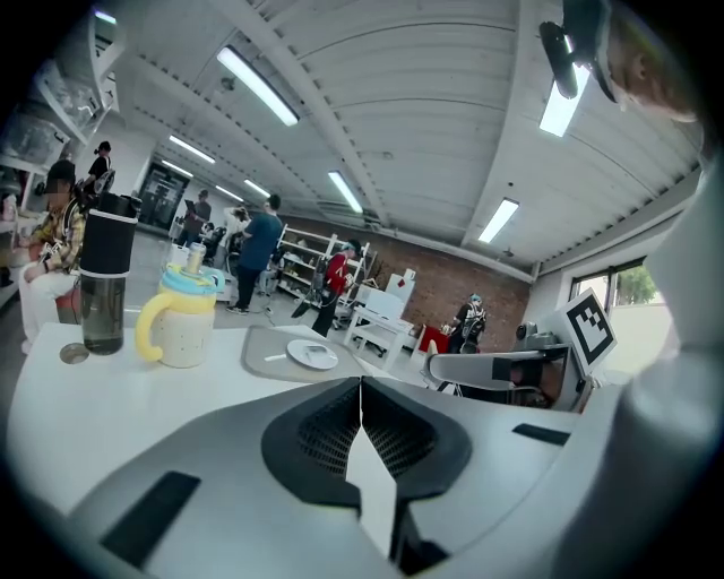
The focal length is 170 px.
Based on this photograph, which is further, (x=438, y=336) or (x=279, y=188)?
(x=279, y=188)

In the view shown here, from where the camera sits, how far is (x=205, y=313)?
0.777 ft

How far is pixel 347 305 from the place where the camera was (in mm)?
3957

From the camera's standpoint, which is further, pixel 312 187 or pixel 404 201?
pixel 312 187

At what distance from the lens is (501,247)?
9.463ft

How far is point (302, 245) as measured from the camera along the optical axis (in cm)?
477.7

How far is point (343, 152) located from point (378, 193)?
1264 mm

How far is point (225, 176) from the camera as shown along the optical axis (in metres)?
4.085

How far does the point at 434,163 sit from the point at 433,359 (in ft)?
8.686

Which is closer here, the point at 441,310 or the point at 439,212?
the point at 439,212

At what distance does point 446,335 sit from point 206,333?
352.1cm

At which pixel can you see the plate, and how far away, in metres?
[311, 355], 0.468 metres

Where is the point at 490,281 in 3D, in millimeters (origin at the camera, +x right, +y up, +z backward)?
(2946, 204, -3313)

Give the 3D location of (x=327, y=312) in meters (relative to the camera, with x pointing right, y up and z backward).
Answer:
(-0.380, -0.268, -1.980)

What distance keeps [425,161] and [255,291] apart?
158.67 inches

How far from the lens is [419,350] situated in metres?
3.207

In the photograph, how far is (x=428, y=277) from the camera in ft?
12.498

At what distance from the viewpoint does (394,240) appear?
13.809 ft
